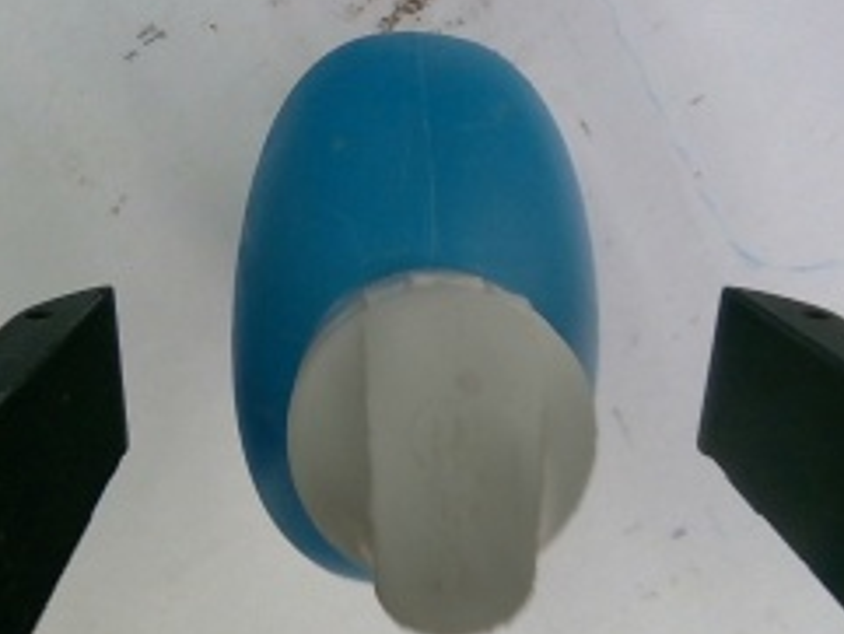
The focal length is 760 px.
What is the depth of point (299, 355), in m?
0.097
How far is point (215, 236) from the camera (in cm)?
26.5
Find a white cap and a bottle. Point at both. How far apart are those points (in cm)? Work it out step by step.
White cap: at (443, 404), depth ≈ 7.2 cm
Bottle: at (418, 278), depth ≈ 6.8 cm
Gap across the image ≈ 1.2 cm
Depth gap = 7.2 - 6.8 = 0.4 cm
Distance = √(gap across the image² + depth gap²) = √(1.2² + 0.4²) = 1.3 cm
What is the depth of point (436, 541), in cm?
7.1
